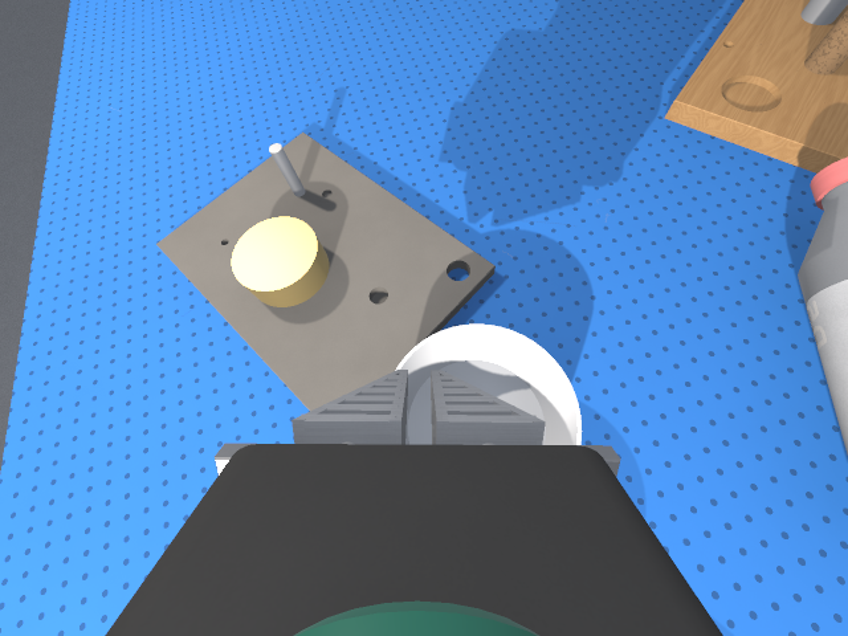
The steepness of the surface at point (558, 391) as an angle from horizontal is 84 deg.
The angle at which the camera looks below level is 66 deg.
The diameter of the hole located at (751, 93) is 4 cm.
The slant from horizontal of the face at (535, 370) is 81 deg.
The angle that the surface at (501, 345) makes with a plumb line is 8 deg.
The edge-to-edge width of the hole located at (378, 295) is 1 cm.
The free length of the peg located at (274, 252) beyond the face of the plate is 2 cm.
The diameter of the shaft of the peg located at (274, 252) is 5 cm.
